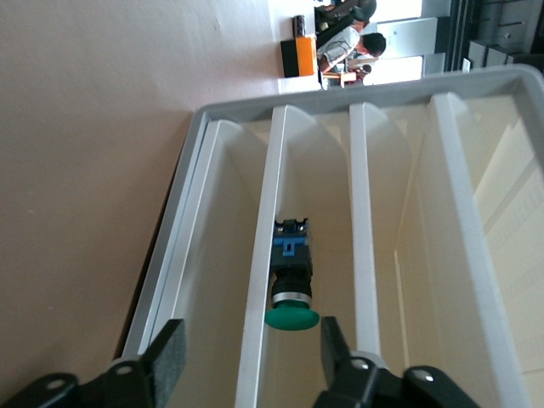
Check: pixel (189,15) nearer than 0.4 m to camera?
yes
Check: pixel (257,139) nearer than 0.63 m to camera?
yes
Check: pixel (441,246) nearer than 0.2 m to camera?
no
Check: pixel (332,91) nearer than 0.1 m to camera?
no
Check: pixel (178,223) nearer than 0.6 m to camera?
yes
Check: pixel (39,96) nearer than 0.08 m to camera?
no
